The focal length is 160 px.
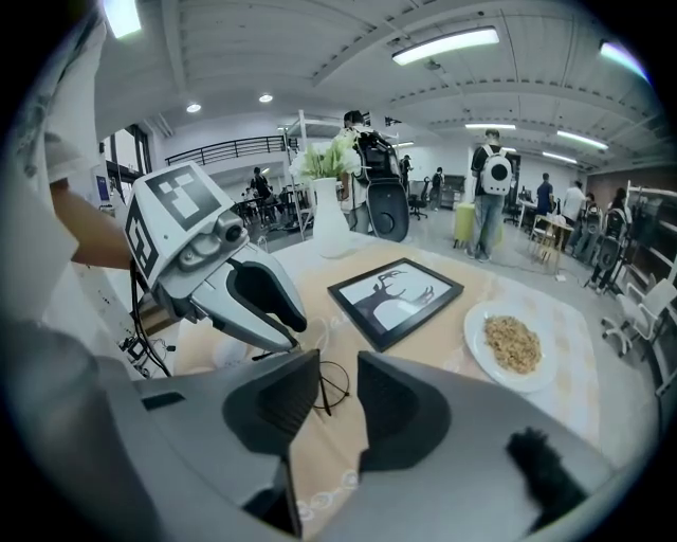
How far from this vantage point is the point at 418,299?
24.1 centimetres

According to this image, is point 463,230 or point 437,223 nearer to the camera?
point 463,230

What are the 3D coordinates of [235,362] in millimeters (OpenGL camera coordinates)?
(-151, -128, -175)

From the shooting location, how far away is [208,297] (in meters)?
0.102

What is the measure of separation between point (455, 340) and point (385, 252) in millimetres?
289

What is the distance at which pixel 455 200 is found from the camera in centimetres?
398.0

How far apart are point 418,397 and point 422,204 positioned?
4.475m

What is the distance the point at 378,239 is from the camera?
1.695ft

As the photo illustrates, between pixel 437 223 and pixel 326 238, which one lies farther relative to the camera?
pixel 437 223

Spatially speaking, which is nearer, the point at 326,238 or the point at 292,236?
the point at 326,238

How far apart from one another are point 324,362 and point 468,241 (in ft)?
8.569

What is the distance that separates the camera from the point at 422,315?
0.208m

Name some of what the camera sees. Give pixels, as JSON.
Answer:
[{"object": "glasses", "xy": [330, 382]}]

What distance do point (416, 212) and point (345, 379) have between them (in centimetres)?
445.2

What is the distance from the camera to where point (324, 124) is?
5.188 feet

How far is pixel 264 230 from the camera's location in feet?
10.312

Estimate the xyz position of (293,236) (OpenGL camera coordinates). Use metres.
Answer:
(-0.909, 0.601, -2.716)

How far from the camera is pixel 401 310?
225 mm
